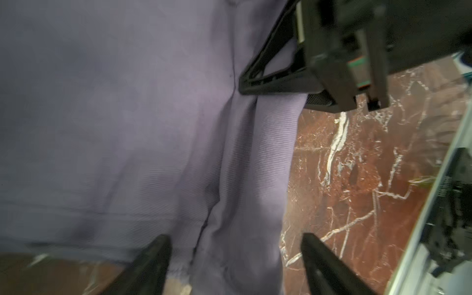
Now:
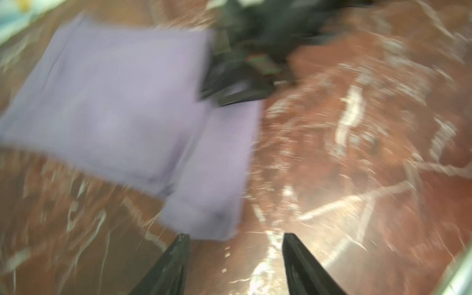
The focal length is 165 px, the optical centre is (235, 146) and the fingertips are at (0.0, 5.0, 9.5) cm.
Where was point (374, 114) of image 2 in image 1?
[356, 140]
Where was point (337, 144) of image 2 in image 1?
[327, 173]
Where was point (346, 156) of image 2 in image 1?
[333, 186]
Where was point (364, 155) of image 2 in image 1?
[346, 185]
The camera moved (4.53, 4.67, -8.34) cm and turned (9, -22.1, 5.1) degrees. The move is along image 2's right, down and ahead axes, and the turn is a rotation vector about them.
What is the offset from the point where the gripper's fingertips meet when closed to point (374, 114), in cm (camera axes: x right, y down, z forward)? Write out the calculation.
Match in image 1: (356, 140)
Lens distortion: small
Without the rotation = (356, 140) rotated by (-9, 22.1, -5.1) degrees = (502, 150)
Disparity in x = 502 − 374 = 128 px
Pixels from centre = 502 − 235 = 267 px
Depth = (focal length × move right − pixels from centre × move ahead) ÷ disparity = (165 × 4.53 − 267 × (-8.34)) ÷ 128 = (747.45 − (-2226.78)) ÷ 128 = 2974.23 ÷ 128 = 23.2 cm
Right of the camera ≈ 19.6 cm
Down from the camera ≈ -4.2 cm
Offset = (right, down, depth) − fingertips = (19.6, -4.2, 23.2) − (0.0, 5.0, 9.5) = (19.6, -9.2, 13.7) cm
Between the fingers? no
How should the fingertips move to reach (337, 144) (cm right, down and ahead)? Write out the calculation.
Match in image 1: (327, 173)
Lens distortion: small
Without the rotation = (327, 173) rotated by (-9, 22.1, -5.1) degrees = (454, 202)
Disparity in x = 454 − 337 = 117 px
Pixels from centre = 454 − 235 = 219 px
Depth = (focal length × move right − pixels from centre × move ahead) ÷ disparity = (165 × 4.53 − 219 × (-8.34)) ÷ 117 = (747.45 − (-1826.46)) ÷ 117 = 2573.91 ÷ 117 = 22.0 cm
Right of the camera = (x − centre x) × depth ÷ focal length = (337 − 235) × 22.0 ÷ 165 = 13.6 cm
Down from the camera = (y − centre y) × depth ÷ focal length = (144 − 146) × 22.0 ÷ 165 = -0.3 cm
Offset = (right, down, depth) − fingertips = (13.6, -0.3, 22.0) − (0.0, 5.0, 9.5) = (13.6, -5.3, 12.5) cm
Between the fingers? no
